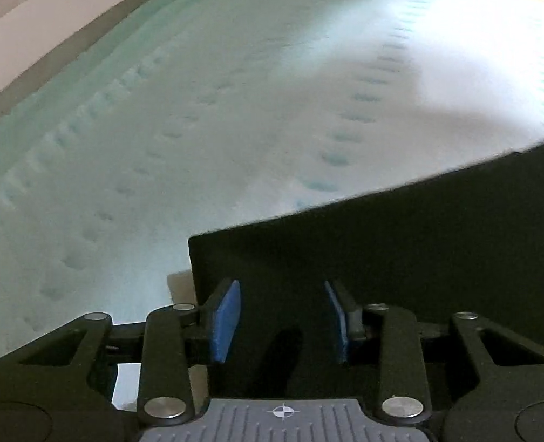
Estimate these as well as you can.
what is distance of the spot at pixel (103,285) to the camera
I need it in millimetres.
239 mm
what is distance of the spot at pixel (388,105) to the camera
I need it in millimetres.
304 mm
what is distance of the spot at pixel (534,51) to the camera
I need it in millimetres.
324 mm
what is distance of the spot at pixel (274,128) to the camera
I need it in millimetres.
311 mm
